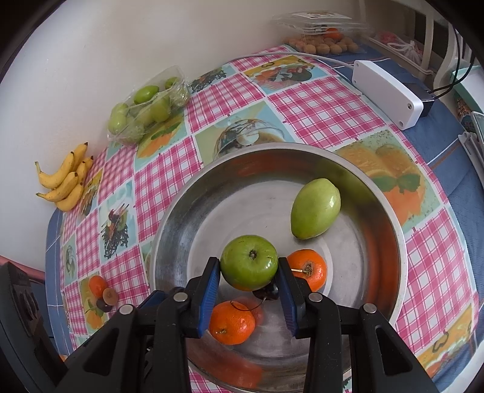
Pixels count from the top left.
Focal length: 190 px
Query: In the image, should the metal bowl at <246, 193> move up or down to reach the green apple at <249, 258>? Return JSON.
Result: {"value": "down"}
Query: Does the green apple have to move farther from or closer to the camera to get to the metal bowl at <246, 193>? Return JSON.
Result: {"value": "farther"}
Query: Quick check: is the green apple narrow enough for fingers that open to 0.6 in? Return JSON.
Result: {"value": false}
